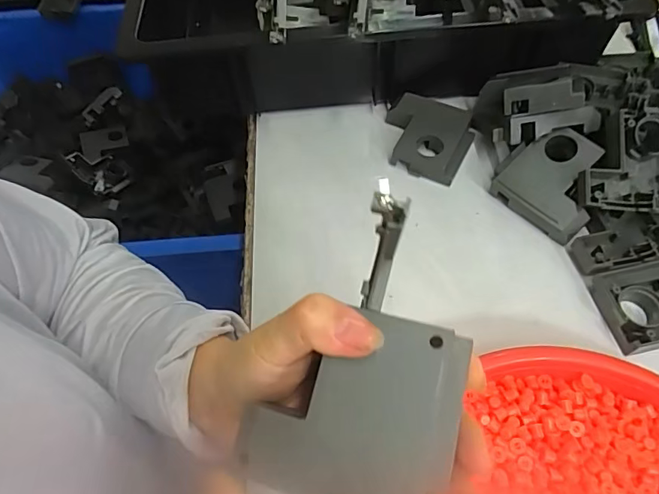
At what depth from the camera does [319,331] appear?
0.173 metres

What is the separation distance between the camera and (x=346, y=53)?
0.396 metres

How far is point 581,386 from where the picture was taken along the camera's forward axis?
0.293 m

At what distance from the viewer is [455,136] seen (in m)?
0.410

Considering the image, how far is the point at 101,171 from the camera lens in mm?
751

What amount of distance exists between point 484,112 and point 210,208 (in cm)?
48.6

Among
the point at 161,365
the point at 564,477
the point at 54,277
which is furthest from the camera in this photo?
the point at 54,277

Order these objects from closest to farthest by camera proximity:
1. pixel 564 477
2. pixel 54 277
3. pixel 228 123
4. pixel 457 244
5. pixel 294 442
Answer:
1. pixel 294 442
2. pixel 564 477
3. pixel 54 277
4. pixel 457 244
5. pixel 228 123

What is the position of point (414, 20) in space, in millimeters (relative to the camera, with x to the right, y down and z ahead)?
(71, -190, 387)

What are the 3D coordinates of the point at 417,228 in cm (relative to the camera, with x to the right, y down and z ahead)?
(7.4, -1.6, 39.1)

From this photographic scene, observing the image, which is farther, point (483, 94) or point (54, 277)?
point (483, 94)

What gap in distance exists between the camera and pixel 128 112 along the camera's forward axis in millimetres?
862

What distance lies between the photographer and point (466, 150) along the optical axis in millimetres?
421

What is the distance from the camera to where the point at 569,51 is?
431 mm

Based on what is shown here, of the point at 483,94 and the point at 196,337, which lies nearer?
the point at 196,337

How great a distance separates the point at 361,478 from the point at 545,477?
0.158 metres

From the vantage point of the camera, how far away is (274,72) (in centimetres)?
41.3

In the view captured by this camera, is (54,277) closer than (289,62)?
Yes

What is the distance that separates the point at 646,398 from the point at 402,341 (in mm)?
208

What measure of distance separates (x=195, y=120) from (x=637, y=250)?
27.52 inches

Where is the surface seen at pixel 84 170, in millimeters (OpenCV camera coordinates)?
(-386, -121, 731)

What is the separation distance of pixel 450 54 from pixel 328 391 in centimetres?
37.4

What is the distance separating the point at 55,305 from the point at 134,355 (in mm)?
77
